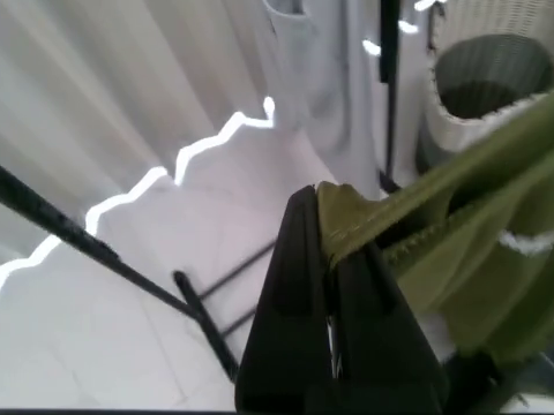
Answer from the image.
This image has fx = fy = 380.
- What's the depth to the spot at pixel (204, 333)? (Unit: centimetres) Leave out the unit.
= 107.4
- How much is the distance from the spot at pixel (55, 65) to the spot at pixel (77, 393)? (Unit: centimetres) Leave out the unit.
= 94.4
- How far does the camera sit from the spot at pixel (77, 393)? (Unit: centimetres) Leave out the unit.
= 110.3
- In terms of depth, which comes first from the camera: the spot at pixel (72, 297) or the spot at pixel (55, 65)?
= spot at pixel (55, 65)
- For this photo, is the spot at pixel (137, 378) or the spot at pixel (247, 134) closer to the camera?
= spot at pixel (137, 378)
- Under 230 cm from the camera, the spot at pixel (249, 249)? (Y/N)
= Y
